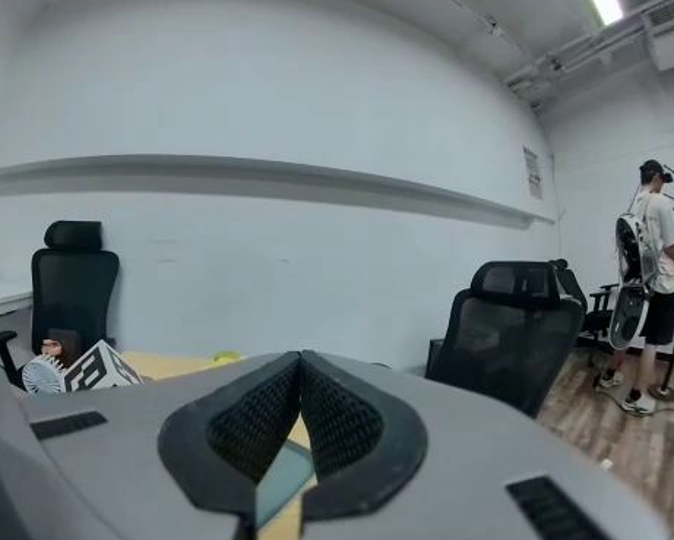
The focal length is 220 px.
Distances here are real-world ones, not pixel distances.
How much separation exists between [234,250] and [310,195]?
0.530 meters

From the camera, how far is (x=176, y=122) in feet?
2.520

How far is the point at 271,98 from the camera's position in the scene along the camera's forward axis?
36.79 inches

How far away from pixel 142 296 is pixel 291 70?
5.041 ft

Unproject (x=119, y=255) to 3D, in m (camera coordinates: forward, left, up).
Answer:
(0.841, 1.149, 0.045)

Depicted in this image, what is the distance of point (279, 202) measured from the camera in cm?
114.5

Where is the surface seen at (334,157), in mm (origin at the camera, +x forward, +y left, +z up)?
(1094, 3, 601)

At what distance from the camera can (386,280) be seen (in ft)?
4.763

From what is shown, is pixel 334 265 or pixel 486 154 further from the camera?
pixel 486 154

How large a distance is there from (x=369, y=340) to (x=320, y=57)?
1837mm

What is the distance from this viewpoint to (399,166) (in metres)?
1.257

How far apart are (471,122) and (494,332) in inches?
67.62

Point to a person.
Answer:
[661, 229]

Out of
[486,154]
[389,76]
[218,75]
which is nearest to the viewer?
[218,75]

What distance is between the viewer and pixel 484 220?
1815 mm

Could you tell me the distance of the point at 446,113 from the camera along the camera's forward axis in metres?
1.407

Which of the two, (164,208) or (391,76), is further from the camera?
(391,76)

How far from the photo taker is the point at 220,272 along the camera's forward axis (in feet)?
3.499
